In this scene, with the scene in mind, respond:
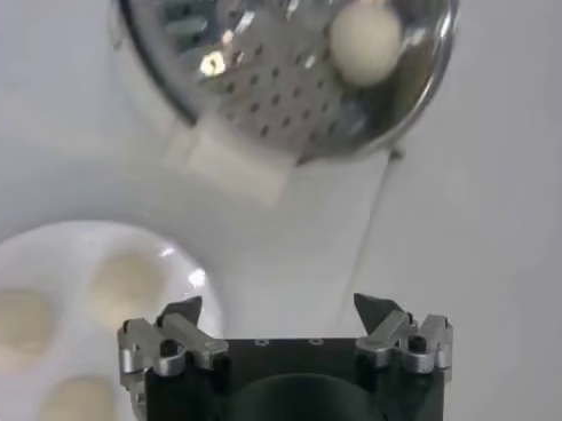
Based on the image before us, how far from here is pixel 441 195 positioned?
1.762ft

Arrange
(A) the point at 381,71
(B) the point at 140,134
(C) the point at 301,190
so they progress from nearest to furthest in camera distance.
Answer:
(A) the point at 381,71
(B) the point at 140,134
(C) the point at 301,190

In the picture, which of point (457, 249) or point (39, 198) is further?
point (457, 249)

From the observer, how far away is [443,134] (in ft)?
1.90

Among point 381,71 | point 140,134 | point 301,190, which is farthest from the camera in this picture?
point 301,190

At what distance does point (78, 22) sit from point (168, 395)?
0.41 metres

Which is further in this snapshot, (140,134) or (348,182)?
(348,182)

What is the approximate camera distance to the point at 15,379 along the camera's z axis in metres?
0.38

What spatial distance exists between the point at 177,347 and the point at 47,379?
1.152 ft

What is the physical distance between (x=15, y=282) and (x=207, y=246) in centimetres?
21.3

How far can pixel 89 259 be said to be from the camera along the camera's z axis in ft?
1.32

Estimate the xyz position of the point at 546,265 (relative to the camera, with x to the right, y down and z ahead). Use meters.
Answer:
(0.293, 0.061, 0.426)

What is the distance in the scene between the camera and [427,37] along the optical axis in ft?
1.23

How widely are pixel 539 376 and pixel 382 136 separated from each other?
0.999 ft

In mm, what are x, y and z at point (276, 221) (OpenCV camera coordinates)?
(-7, 15, 531)

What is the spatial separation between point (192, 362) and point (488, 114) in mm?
543

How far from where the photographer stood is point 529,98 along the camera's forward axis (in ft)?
1.66

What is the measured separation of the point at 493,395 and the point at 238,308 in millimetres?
311

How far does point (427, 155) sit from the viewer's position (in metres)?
0.57

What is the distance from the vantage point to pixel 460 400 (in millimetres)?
412

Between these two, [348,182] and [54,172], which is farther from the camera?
[348,182]

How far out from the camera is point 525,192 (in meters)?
0.46

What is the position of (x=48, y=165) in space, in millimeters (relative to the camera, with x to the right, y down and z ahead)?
(-247, -48, 388)
